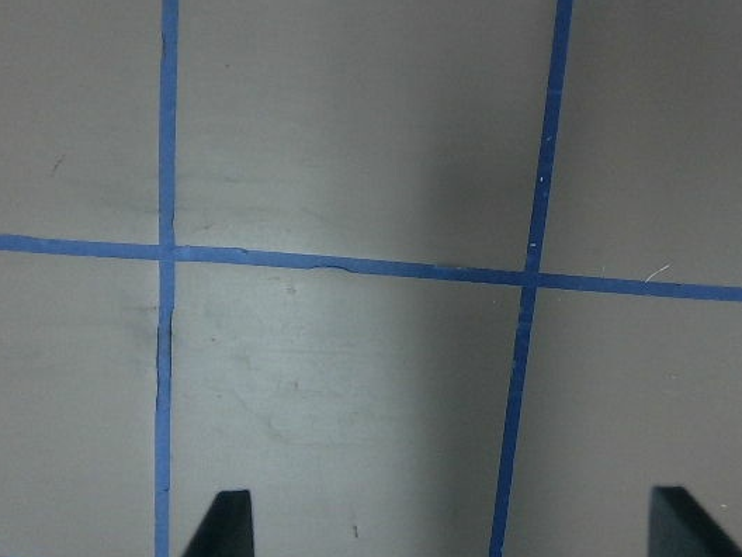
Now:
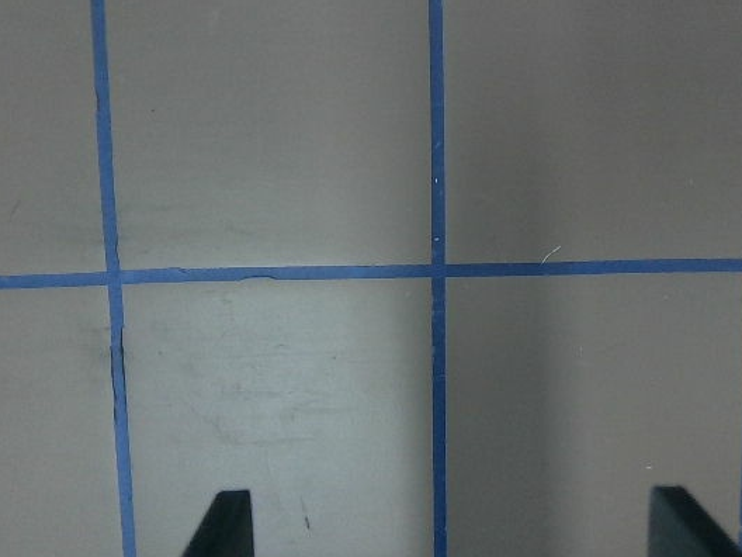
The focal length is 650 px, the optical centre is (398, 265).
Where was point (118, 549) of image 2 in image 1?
[150, 541]
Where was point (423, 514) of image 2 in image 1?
[480, 532]
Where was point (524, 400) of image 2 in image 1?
[604, 425]
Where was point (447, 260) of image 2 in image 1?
[542, 269]
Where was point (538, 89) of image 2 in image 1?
[671, 86]
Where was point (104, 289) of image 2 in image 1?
[155, 264]
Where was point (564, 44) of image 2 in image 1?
[708, 37]
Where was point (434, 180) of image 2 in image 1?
[540, 179]
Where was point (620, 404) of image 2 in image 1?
[705, 439]
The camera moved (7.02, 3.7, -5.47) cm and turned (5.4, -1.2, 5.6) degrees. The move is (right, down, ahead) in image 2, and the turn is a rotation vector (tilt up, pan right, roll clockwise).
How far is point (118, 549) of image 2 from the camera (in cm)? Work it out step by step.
In image 1: (150, 541)
Lens distortion: small
Without the rotation = (150, 541) rotated by (-5.4, 1.2, -5.6) degrees = (186, 638)
Shift in y = 638 - 549 = 89 px
Pixels from centre = 638 - 265 = 373 px
Depth = (focal length * move down - pixels from centre * move ahead) / shift = (650 * 3.7 - 373 * (-5.47)) / 89 = (2405 - (-2040.31)) / 89 = 4445.31 / 89 = 49.9 cm
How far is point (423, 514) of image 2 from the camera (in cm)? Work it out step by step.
In image 1: (480, 532)
Lens distortion: small
Without the rotation = (480, 532) rotated by (-5.4, 1.2, -5.6) degrees = (528, 597)
Shift in x = 528 - 423 = 105 px
Pixels from centre = 528 - 398 = 130 px
Depth = (focal length * move right - pixels from centre * move ahead) / shift = (650 * 7.02 - 130 * (-5.47)) / 105 = (4563 - (-711.1)) / 105 = 5274.1 / 105 = 50.2 cm
